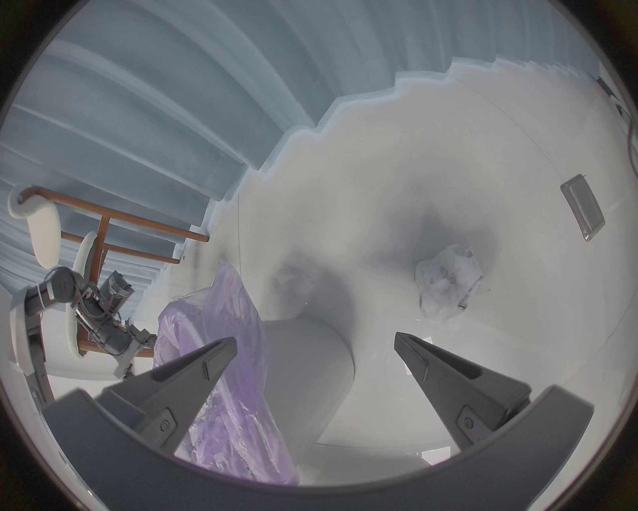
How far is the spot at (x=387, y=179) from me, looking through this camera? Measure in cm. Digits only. 30.9
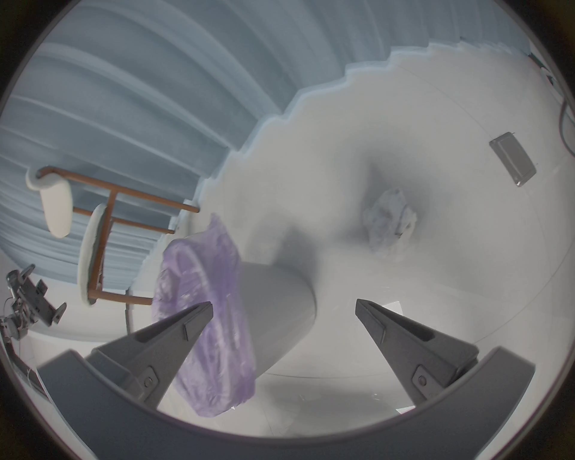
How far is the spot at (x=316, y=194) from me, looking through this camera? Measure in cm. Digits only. 35.9
